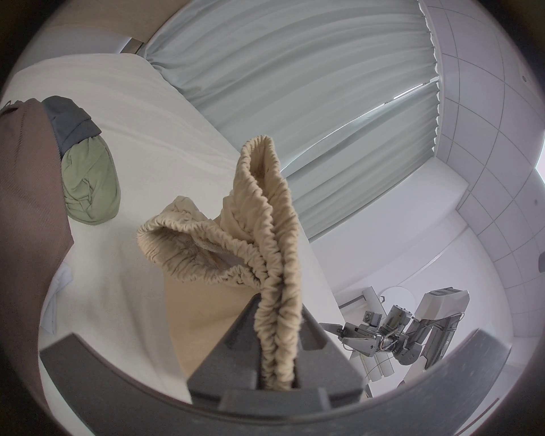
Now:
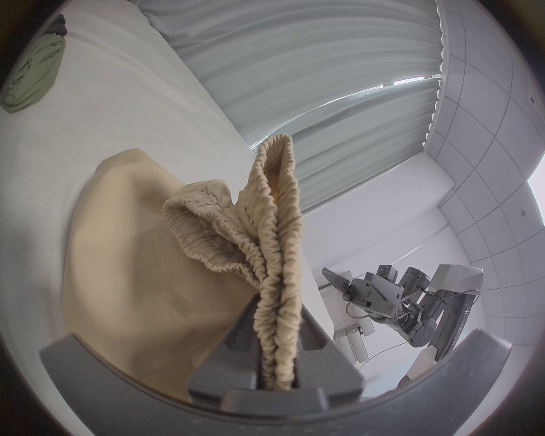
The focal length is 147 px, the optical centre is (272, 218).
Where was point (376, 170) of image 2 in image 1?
[388, 184]
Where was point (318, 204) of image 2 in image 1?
[335, 223]
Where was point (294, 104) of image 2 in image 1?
[303, 139]
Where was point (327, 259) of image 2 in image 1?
[347, 277]
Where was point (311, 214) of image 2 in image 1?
[329, 234]
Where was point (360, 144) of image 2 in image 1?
[369, 163]
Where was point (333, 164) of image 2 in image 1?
[346, 186]
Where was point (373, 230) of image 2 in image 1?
[391, 244]
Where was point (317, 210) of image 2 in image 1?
[335, 229]
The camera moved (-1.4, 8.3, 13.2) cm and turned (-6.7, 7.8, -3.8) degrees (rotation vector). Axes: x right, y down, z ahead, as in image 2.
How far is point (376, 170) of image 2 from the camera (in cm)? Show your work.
Same point in image 1: (388, 184)
Lens distortion: too large to triangulate
Estimated depth ≈ 178.1 cm
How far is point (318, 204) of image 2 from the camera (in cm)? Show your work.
Same point in image 1: (335, 223)
Lens distortion: small
With the camera's turn undone = (335, 223) rotated by (6.7, -7.8, 3.8) degrees = (313, 209)
Shift in x = 313 - 318 = -5 px, too small to triangulate
Estimated depth ≈ 208.4 cm
